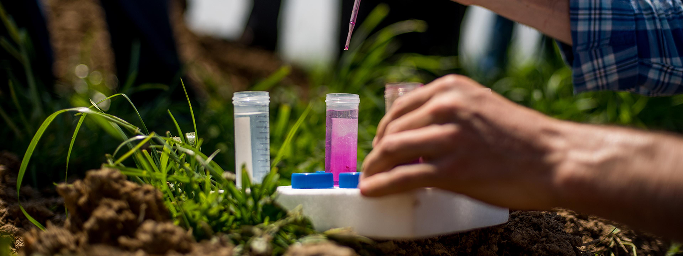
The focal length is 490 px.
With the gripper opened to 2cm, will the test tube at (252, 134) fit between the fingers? no
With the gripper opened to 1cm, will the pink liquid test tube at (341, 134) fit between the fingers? no
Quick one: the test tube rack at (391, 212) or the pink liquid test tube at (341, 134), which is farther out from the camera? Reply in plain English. Probably the pink liquid test tube.
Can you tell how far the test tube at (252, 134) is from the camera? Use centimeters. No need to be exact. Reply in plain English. 42cm, roughly.
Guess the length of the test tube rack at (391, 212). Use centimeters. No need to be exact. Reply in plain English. Looks like 17cm.
